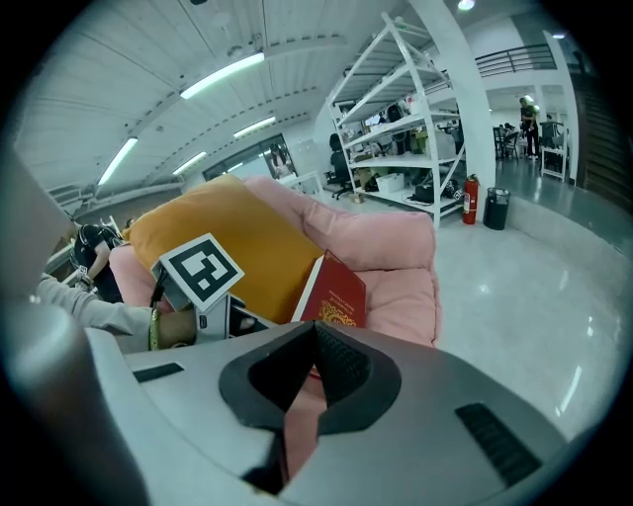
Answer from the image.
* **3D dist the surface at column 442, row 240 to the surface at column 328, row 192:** 3.257 m
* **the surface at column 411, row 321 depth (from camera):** 0.283 m
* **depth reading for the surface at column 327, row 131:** 4.234 m
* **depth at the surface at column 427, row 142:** 0.996 m
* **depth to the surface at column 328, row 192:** 3.843 m
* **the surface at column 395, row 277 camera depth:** 0.390 m
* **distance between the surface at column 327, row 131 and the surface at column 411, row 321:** 5.790 m
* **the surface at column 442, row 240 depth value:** 1.060 m
